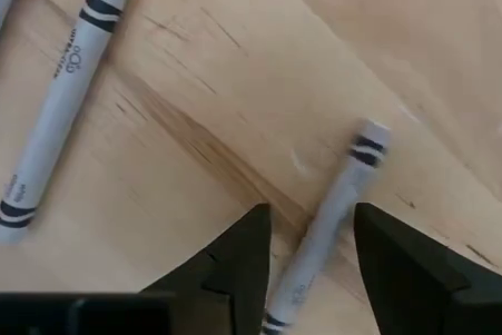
Gripper should approach the silvery-white crayon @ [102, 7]. Up or down in the image?
Answer: Up
If the silvery-white crayon stays perfectly still, does the gripper have to move to the right to line up with it? True or false?
Answer: False
